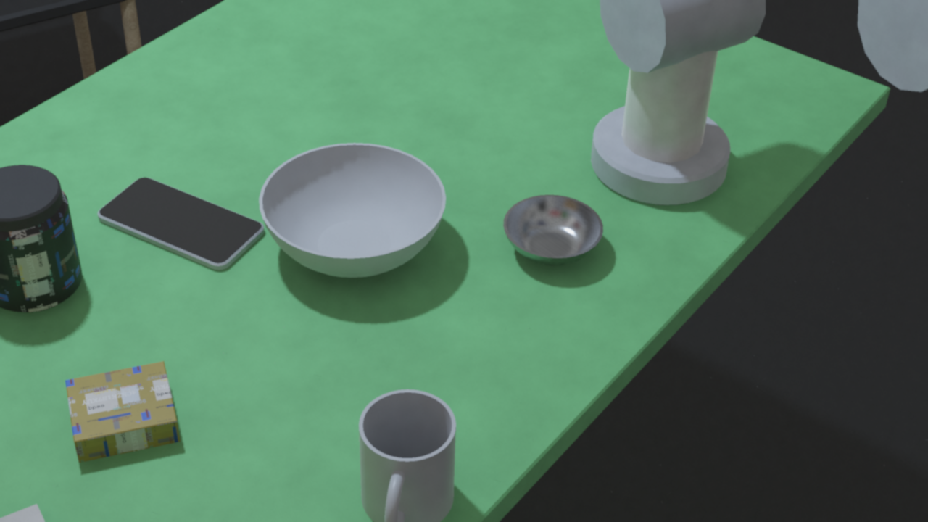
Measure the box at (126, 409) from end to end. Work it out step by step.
True size ≈ 8.2 cm
Edges: (71, 421), (172, 401)
Size in pixels = √((172 − 71)² + (421 − 401)²) = 103 px
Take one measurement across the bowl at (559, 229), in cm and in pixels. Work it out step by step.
True size ≈ 9.5 cm
Edges: (504, 229), (602, 229)
Size in pixels = 602 − 504 = 98 px
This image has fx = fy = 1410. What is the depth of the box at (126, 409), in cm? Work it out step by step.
Depth = focal length × true size ÷ size in pixels = 1410 × 8.2 ÷ 103 = 112.3 cm
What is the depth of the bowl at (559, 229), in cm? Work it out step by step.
Depth = focal length × true size ÷ size in pixels = 1410 × 9.5 ÷ 98 = 136.7 cm
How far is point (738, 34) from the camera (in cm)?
134.7
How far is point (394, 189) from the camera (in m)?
1.400
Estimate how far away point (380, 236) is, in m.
1.377
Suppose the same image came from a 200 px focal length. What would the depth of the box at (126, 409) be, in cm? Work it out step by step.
Depth = focal length × true size ÷ size in pixels = 200 × 8.2 ÷ 103 = 15.9 cm
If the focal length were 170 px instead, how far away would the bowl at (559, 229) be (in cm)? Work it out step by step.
Depth = focal length × true size ÷ size in pixels = 170 × 9.5 ÷ 98 = 16.5 cm
